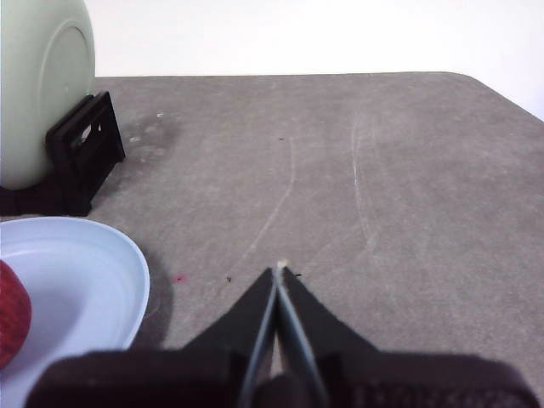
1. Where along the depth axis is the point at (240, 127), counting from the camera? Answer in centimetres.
52.4 centimetres
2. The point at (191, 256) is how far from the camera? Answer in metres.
0.311 metres
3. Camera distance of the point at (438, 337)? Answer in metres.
0.250 metres
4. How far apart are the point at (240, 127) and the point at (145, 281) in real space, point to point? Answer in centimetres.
31.6 centimetres
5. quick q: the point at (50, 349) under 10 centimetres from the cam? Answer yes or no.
No
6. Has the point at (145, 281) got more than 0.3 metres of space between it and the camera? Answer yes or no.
No
